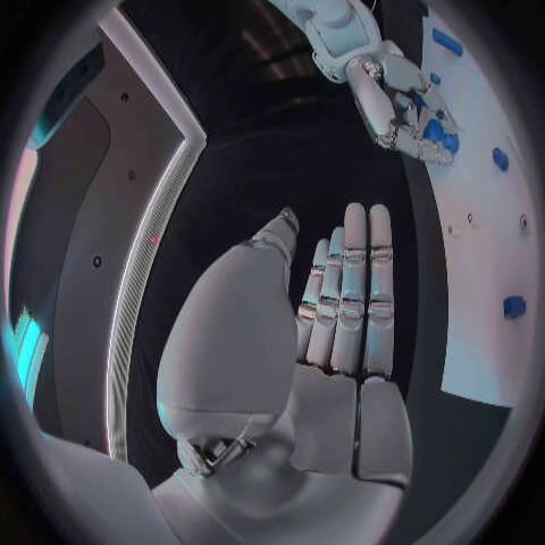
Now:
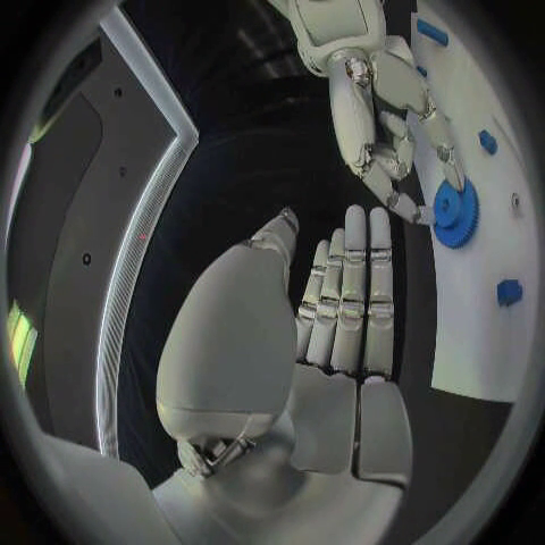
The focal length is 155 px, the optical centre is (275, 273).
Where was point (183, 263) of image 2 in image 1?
[193, 265]
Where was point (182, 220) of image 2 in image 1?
[191, 222]
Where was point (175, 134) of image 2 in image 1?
[183, 137]
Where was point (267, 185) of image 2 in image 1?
[277, 187]
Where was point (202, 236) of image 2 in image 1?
[212, 238]
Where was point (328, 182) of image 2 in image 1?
[338, 183]
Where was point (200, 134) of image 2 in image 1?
[208, 136]
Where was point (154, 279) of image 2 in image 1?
[165, 281]
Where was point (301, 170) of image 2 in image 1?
[310, 172]
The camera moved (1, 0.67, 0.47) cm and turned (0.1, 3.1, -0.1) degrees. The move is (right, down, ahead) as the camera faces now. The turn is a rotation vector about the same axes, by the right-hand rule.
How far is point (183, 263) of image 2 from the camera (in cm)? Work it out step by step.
Same point in image 1: (193, 265)
Lens distortion: too large to triangulate
Depth ≈ 80.8 cm
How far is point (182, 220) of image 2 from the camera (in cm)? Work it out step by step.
Same point in image 1: (191, 222)
Lens distortion: too large to triangulate
Depth ≈ 93.2 cm
